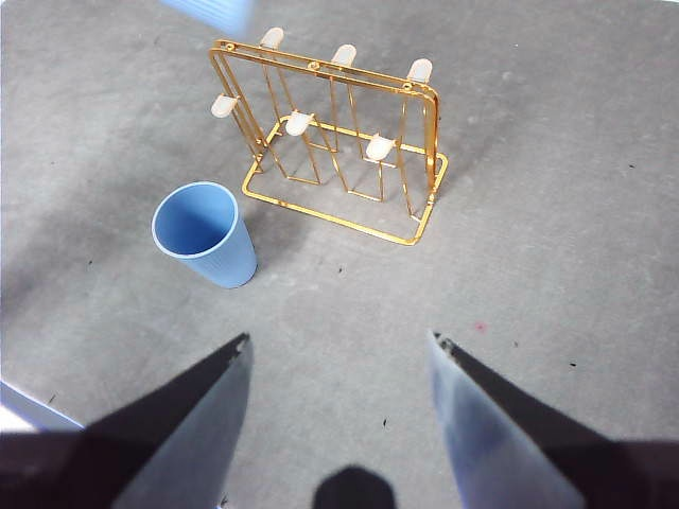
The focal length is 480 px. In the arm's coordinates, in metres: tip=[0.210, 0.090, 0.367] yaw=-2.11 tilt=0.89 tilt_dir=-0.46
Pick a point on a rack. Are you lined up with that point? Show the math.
Rack: at (329, 217)
Spot straight below the gripper: (384, 482)
Gap right in the picture ≈ -0.055 m
Gap up in the picture ≈ 0.276 m
Picture right, in the arm's axes = (cos(yaw), sin(yaw)) = (cos(-2.11), sin(-2.11)) = (-0.513, -0.858)
Picture up, in the arm's axes = (-sin(yaw), cos(yaw)) = (0.858, -0.513)
Move = gap right · picture right + gap up · picture up = -0.055 · (-0.513, -0.858) + 0.276 · (0.858, -0.513) = (0.265, -0.094) m
Goal = tip + move = (0.210, 0.090) + (0.265, -0.094) = (0.475, -0.004) m
Length of the move = √(0.265² + (-0.094)²) = 0.281 m
Lined up (within 0.02 m)? 0.281 ≥ 0.02, so no
